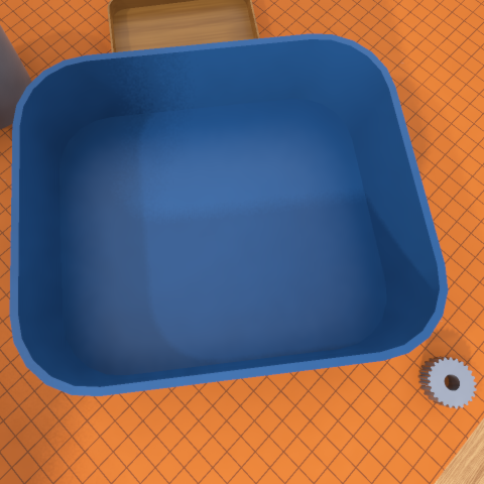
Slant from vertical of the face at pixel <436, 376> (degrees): 89°
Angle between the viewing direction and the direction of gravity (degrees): 15°
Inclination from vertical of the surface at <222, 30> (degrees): 90°
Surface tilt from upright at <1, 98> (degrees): 4°
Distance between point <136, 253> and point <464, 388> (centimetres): 25.3 centimetres
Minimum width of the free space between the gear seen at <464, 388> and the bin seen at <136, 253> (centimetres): 3.7 centimetres
